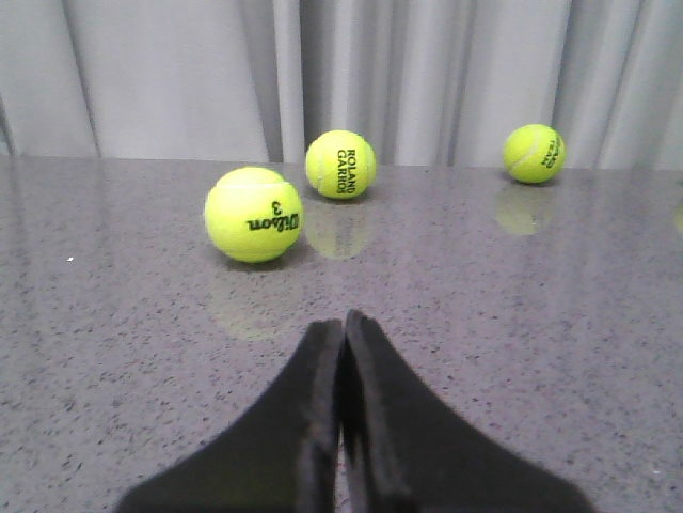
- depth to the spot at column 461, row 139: 67.4 cm.
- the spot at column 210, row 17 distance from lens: 57.0 cm.
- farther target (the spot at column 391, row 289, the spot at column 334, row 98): The spot at column 334, row 98.
